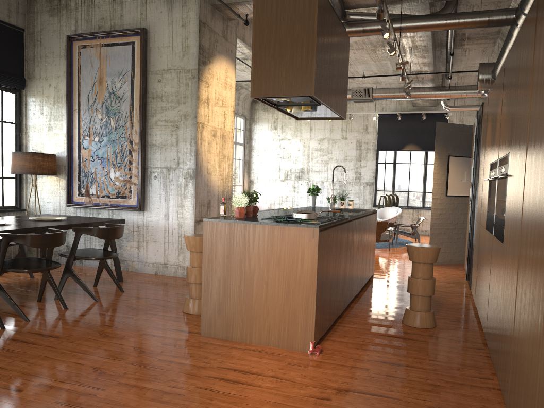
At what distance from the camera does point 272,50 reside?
465 centimetres

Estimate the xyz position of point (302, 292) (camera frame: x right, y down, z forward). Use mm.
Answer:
(300, 719, 4623)

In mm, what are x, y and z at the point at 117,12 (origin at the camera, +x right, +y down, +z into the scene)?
(-2712, -3620, 8247)

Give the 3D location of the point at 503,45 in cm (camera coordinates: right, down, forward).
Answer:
(428, -320, 868)

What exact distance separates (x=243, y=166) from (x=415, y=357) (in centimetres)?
1517

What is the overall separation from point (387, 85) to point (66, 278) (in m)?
13.4

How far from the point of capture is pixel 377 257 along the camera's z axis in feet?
36.6

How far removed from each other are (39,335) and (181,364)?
5.65ft

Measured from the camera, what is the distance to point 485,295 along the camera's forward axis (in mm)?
5293

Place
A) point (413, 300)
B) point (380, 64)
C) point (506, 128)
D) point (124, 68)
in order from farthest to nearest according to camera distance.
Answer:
point (380, 64)
point (124, 68)
point (413, 300)
point (506, 128)

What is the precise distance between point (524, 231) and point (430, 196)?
14834 millimetres

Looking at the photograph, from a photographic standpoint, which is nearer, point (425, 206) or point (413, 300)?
point (413, 300)

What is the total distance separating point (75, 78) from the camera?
855 cm

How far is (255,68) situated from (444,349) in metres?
3.46

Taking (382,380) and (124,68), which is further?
(124,68)

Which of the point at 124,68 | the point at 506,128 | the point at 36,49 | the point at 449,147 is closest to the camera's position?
the point at 506,128

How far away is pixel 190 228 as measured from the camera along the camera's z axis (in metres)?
7.99

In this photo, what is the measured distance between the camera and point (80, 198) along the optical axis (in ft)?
28.4

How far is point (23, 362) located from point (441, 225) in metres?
8.70

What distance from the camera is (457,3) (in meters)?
8.36

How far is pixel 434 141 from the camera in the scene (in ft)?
56.0

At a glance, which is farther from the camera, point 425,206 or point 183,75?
point 425,206

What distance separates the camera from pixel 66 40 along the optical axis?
8.65m
